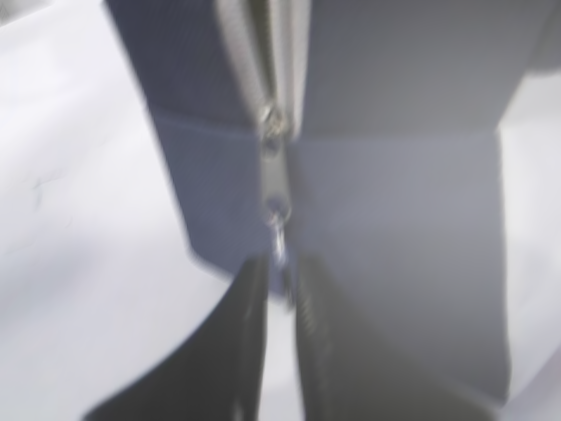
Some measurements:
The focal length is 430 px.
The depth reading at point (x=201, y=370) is 6.8 cm.
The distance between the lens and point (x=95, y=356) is 19.0 cm.
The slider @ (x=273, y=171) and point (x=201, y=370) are 6.1 cm apart.
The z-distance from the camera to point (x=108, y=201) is 26.7 cm.
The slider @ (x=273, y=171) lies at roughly 11.7 cm from the camera.
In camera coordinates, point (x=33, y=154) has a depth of 32.4 cm.
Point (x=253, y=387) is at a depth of 9.6 cm.
